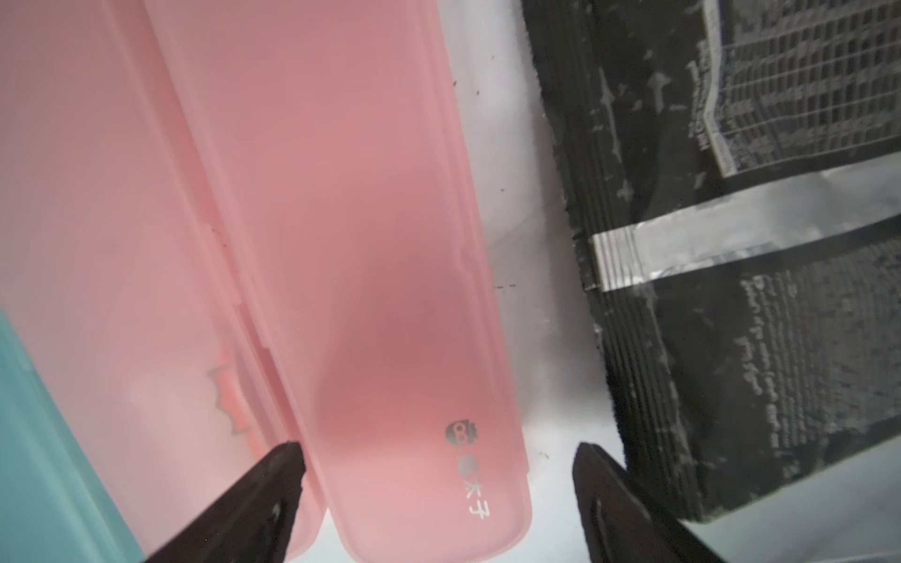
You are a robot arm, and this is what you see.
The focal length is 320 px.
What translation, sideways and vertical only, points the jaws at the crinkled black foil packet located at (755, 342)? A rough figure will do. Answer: 9 cm to the right / 3 cm up
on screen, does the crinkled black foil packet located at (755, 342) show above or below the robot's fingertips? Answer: above
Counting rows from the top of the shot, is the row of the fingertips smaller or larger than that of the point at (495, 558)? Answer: smaller
